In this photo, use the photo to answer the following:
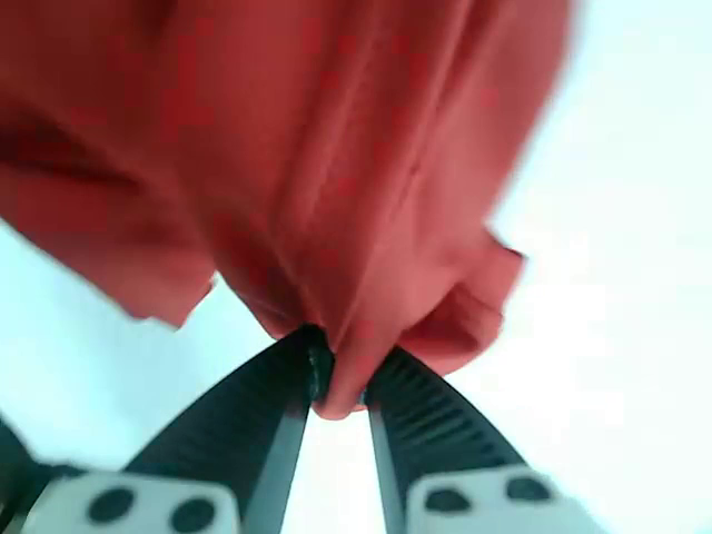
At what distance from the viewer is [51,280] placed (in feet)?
0.563

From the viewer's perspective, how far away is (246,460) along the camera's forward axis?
0.083 metres

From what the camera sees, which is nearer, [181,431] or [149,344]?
[181,431]

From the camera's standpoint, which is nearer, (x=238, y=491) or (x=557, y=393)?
(x=238, y=491)

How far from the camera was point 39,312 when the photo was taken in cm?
17.8

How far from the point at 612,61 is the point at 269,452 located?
124 mm

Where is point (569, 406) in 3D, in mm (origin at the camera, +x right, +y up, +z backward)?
(76, -53, -190)

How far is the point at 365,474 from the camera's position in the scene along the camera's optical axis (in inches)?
8.36

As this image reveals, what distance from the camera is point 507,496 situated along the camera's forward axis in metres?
0.074

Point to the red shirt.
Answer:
(335, 167)

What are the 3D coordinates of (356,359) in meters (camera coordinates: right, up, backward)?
(-0.002, -0.023, -0.123)

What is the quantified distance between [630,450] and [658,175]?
0.377ft

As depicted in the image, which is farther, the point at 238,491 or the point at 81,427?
the point at 81,427

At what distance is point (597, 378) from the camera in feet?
0.600

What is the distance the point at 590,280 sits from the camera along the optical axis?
0.535ft

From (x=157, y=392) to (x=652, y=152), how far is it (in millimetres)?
187

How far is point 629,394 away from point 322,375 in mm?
126

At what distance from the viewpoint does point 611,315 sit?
0.169 meters
